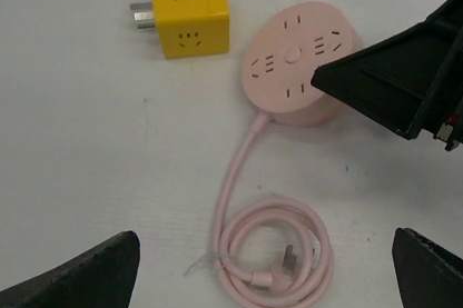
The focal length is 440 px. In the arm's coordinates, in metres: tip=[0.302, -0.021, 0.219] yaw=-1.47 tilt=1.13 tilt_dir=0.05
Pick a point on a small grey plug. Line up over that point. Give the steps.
Small grey plug: at (289, 257)
Where the gripper would land: (249, 267)
Error right in the image ≈ 0.032 m
Error up in the image ≈ 0.007 m
Image right, in the arm's axes = (cos(yaw), sin(yaw)) = (cos(-1.47), sin(-1.47)) = (0.101, -0.995)
Image up, in the arm's axes = (-sin(yaw), cos(yaw)) = (0.995, 0.101)
Move = error right × image right + error up × image up = 0.032 × (0.101, -0.995) + 0.007 × (0.995, 0.101) = (0.010, -0.031) m
Target = tip + move = (0.302, -0.021) + (0.010, -0.031) = (0.312, -0.052) m
Distance to move = √(0.010² + (-0.031)²) = 0.033 m
Lined up already (within 0.02 m)? 0.033 ≥ 0.02, so no
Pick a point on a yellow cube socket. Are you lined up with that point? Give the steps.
Yellow cube socket: at (188, 12)
Where the gripper would land: (249, 267)
Error right in the image ≈ -0.054 m
Error up in the image ≈ 0.189 m
Image right, in the arm's axes = (cos(yaw), sin(yaw)) = (cos(-1.47), sin(-1.47)) = (0.101, -0.995)
Image up, in the arm's axes = (-sin(yaw), cos(yaw)) = (0.995, 0.101)
Move = error right × image right + error up × image up = -0.054 × (0.101, -0.995) + 0.189 × (0.995, 0.101) = (0.183, 0.073) m
Target = tip + move = (0.302, -0.021) + (0.183, 0.073) = (0.485, 0.052) m
Distance to move = √(0.183² + 0.073²) = 0.197 m
Lined up (within 0.02 m)? 0.197 ≥ 0.02, so no
